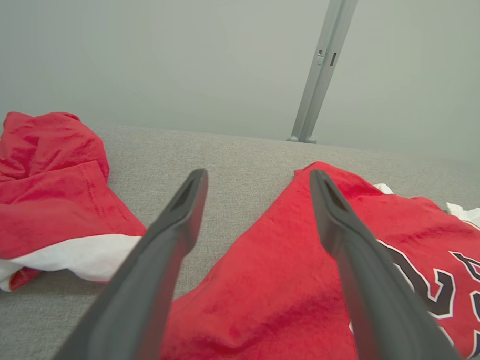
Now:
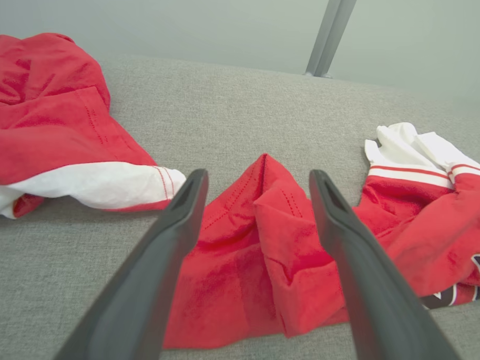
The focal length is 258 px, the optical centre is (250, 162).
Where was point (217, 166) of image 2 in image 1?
[207, 233]
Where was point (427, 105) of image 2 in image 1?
[402, 167]
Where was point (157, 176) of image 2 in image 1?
hidden
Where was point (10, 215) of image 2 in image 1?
[6, 288]
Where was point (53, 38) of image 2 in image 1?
[61, 117]
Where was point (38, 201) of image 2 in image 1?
[34, 274]
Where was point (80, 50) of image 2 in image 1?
[85, 127]
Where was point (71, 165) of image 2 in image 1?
[71, 239]
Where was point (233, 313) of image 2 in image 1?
out of view
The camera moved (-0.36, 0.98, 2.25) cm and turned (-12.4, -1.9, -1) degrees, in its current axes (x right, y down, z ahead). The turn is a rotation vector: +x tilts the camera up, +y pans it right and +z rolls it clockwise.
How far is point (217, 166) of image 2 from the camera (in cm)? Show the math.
Match in image 1: (207, 233)
Lens distortion: small
Without the rotation = (207, 233) rotated by (12.4, 1.9, 1) degrees = (216, 175)
Disparity in y = 175 − 166 = 9 px, too small to triangulate
Depth by eye ≈ 24.1 cm
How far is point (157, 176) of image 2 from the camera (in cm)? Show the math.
Match in image 1: hidden, so can't triangulate
Depth by eye ≈ 18.8 cm
